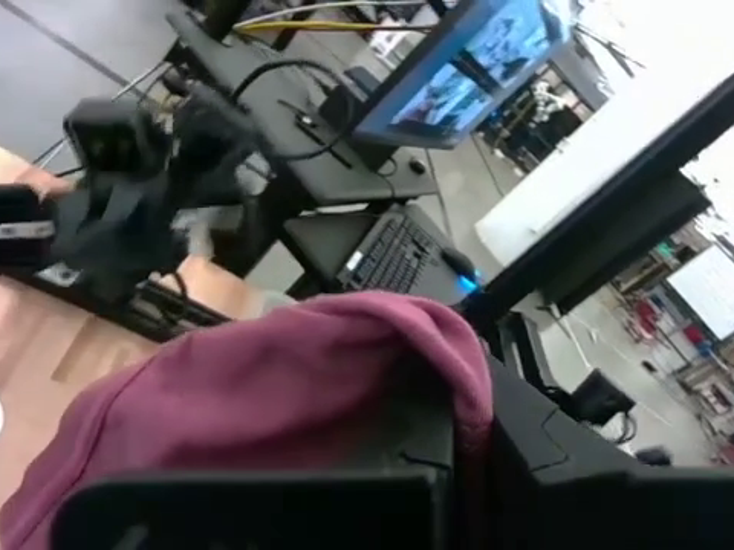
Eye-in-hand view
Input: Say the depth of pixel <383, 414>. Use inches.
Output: Close to 2.9 in.
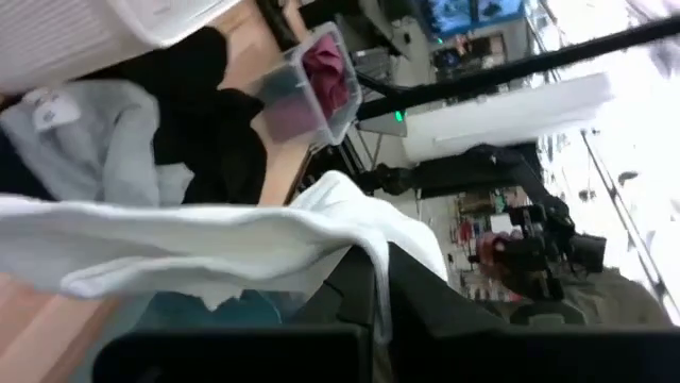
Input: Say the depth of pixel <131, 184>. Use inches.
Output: Close to 14.1 in.
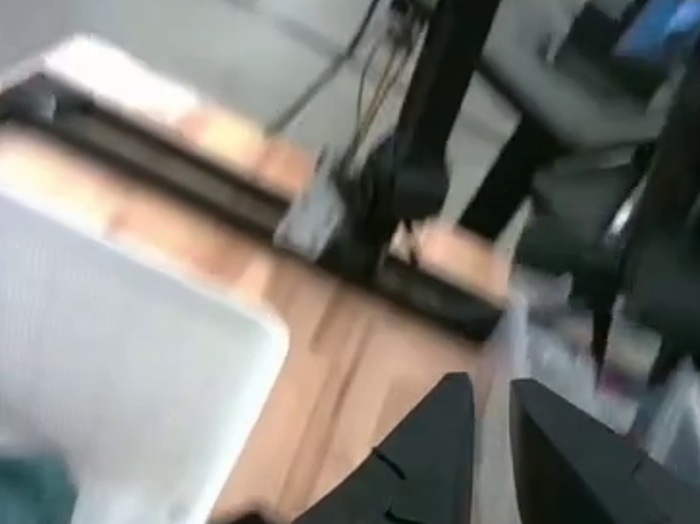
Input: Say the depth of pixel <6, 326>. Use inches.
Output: Close to 15.6 in.
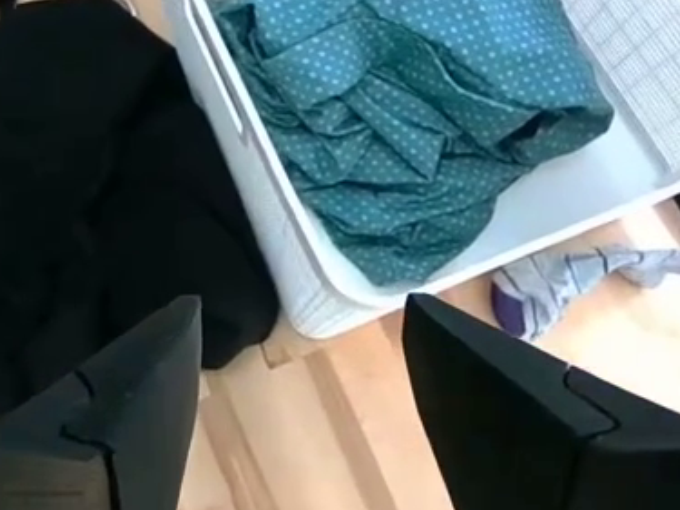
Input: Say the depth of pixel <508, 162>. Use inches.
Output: Close to 17.9 in.
